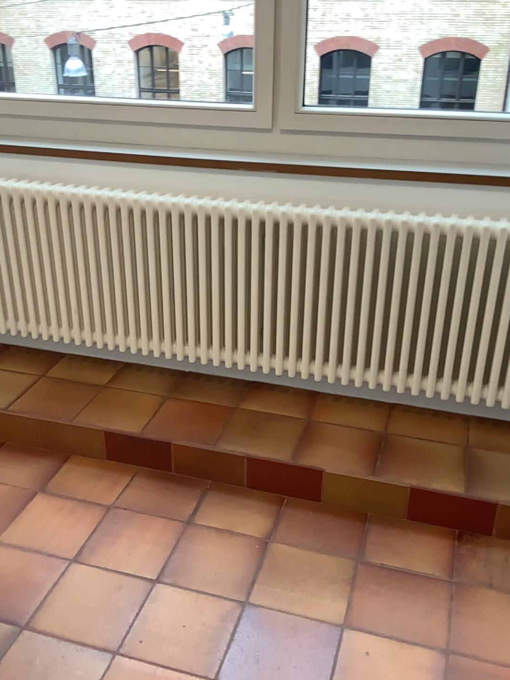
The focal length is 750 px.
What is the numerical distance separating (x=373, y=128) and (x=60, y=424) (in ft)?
4.65

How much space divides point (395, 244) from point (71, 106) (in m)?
1.28

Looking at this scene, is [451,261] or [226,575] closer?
[226,575]

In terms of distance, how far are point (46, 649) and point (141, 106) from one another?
5.82 ft

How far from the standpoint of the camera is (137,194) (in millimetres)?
2466

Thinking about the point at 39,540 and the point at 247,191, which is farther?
the point at 247,191

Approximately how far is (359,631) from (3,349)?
1802mm

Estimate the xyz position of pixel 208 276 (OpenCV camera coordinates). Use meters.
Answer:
(-0.16, -0.22, 2.52)

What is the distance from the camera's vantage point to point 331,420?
2532 millimetres

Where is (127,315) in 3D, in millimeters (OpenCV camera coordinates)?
(-462, -91, 2686)

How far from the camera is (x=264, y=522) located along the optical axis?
2234 millimetres

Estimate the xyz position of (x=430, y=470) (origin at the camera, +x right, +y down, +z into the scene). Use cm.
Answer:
(53, 39, 228)

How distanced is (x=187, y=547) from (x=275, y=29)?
158 cm

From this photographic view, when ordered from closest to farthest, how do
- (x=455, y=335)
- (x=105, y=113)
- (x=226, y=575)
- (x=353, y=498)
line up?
(x=226, y=575) < (x=353, y=498) < (x=455, y=335) < (x=105, y=113)

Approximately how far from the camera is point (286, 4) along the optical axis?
7.43 feet

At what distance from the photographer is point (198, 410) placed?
2.58m

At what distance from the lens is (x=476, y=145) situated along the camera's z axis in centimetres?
229

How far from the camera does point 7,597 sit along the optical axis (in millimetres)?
1929

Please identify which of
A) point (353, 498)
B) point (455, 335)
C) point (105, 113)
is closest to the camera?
point (353, 498)

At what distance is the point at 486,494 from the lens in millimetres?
2178

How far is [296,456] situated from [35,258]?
118 cm

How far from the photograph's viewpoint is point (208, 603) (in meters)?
1.94
